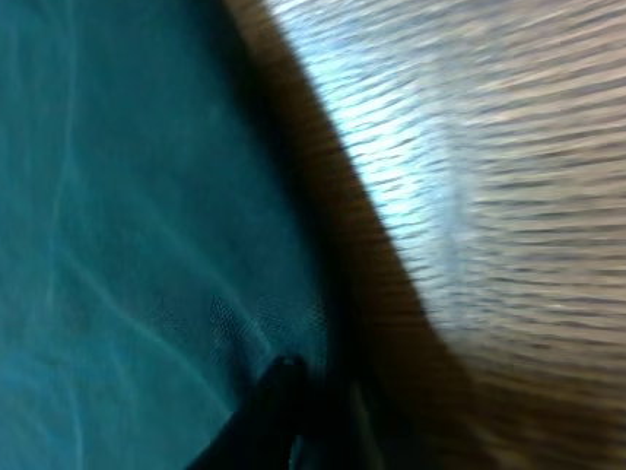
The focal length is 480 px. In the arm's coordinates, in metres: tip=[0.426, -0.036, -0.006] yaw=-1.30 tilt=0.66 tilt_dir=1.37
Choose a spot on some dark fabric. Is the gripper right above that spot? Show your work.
Dark fabric: pixel (95, 286)
Spot straight below the gripper: (321, 379)
Gap right in the image ≈ -0.082 m
Gap up in the image ≈ 0.004 m
Image right, in the arm's axes = (cos(yaw), sin(yaw)) = (cos(-1.30), sin(-1.30)) = (0.267, -0.964)
Image up, in the arm's axes = (-sin(yaw), cos(yaw)) = (0.964, 0.267)
Move = gap right * image right + gap up * image up = -0.082 * (0.267, -0.964) + 0.004 * (0.964, 0.267) = (-0.018, 0.080) m
Goal = tip + move = (0.426, -0.036) + (-0.018, 0.080) = (0.408, 0.044) m
Distance to move = sqrt((-0.018)^2 + 0.080^2) = 0.082 m
Lined up (within 0.02 m)? 0.082 >= 0.02, so no
